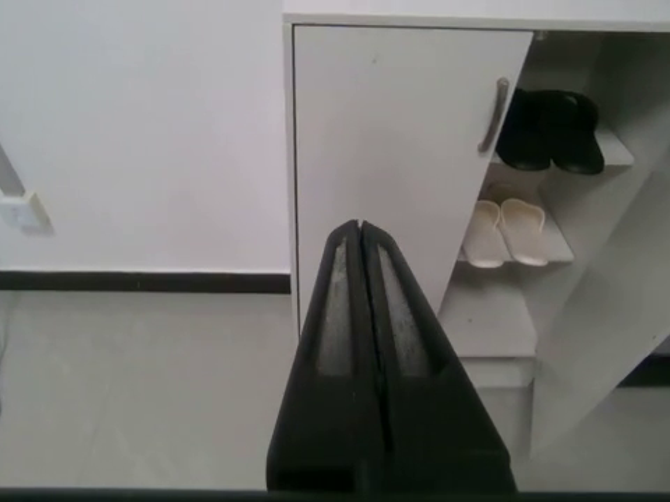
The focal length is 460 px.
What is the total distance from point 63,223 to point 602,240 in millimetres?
1085

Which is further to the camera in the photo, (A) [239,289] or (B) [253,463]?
(A) [239,289]

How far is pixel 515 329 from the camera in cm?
100.0

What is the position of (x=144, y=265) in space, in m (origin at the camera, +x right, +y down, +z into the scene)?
(-0.473, 0.036, 1.113)

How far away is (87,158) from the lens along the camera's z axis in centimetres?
88.8

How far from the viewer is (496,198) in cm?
91.0

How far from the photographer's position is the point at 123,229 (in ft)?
3.38

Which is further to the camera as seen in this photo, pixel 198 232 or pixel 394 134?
pixel 198 232

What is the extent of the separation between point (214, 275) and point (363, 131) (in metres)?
0.72

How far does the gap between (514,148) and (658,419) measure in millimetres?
804

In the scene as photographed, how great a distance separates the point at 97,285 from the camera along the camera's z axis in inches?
45.17

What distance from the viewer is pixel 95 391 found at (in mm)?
994

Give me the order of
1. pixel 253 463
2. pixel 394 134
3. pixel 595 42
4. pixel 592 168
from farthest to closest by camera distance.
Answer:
pixel 253 463 → pixel 595 42 → pixel 592 168 → pixel 394 134

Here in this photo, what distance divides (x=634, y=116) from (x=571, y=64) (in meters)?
0.17

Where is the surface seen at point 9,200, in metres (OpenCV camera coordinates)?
(-0.683, -0.107, 0.929)

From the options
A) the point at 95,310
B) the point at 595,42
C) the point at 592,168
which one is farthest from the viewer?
the point at 95,310

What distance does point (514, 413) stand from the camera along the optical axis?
102.7cm

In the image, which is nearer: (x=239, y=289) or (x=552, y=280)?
(x=552, y=280)

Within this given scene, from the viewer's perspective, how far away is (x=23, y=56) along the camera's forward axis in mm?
744

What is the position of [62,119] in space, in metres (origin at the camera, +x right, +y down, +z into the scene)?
(-0.506, -0.244, 0.827)

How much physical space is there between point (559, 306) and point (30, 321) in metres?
1.22

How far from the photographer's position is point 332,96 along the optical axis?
0.50 m

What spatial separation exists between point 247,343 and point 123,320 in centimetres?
32.1
